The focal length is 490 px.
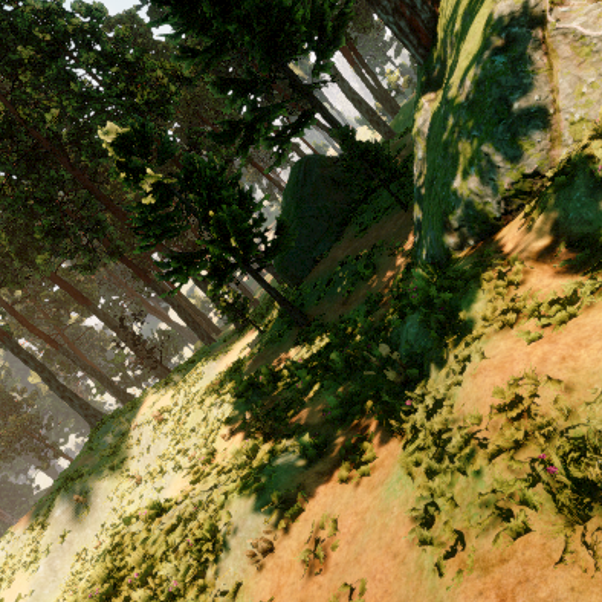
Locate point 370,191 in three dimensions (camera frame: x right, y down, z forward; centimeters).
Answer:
(241, -376, 1628)

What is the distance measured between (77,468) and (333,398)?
2470cm

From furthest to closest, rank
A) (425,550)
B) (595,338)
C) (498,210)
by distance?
(498,210), (425,550), (595,338)

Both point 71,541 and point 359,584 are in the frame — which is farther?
point 71,541

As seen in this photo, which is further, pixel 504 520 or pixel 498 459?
pixel 498 459

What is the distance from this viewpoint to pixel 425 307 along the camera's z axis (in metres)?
8.46

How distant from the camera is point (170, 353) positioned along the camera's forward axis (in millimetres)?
79494

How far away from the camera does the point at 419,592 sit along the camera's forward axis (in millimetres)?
5009

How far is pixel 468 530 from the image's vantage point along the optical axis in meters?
4.93

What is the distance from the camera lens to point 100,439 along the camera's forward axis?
31.0m

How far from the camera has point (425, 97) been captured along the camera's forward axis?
13014 mm

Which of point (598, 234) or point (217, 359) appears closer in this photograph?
point (598, 234)

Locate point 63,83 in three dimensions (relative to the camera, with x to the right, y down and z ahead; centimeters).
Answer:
(-1303, -1210, 2686)

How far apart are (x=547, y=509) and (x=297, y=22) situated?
17.4 meters

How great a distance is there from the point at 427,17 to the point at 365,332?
29.2 ft

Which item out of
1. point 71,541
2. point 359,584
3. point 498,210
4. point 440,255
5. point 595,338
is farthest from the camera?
point 71,541

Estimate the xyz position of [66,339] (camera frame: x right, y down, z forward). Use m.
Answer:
(-30.72, 4.83, 67.07)

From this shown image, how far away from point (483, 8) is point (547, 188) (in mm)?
4633

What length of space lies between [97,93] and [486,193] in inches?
978

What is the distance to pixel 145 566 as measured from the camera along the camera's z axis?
9522mm

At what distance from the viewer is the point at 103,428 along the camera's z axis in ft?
103

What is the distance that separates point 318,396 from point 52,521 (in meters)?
23.0

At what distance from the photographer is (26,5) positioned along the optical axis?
25.8 metres
